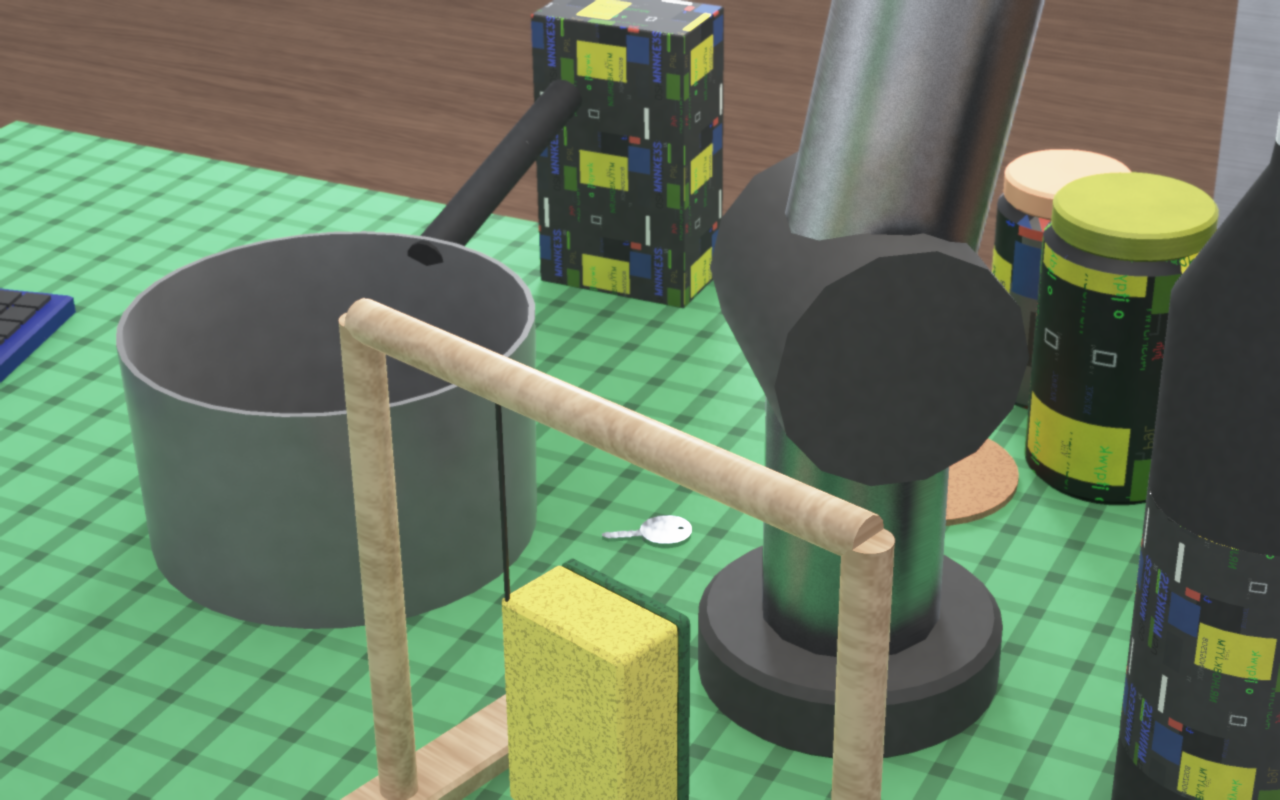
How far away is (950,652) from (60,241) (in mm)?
726

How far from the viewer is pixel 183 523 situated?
1004 millimetres

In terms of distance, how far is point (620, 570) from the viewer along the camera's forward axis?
104.7 centimetres

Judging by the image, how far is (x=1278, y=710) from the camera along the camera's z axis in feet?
2.62

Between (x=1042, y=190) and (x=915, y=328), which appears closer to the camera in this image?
(x=915, y=328)

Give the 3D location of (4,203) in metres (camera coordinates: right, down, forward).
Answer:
(-0.429, -0.133, 1.453)

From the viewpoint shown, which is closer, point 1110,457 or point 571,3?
point 1110,457

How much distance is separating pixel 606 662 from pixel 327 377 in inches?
17.56

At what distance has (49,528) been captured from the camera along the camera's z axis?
3.566 ft

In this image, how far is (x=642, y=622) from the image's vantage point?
2.521 feet

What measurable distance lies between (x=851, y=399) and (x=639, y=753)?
0.539 ft

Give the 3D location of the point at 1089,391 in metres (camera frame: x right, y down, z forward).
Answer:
(0.222, -0.004, 1.063)

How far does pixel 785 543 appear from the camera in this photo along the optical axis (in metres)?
0.91

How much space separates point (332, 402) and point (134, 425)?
0.551 ft

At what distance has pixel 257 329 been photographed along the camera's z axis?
113.0 centimetres

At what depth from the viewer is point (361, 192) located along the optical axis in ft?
4.80

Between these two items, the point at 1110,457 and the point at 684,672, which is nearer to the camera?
the point at 684,672
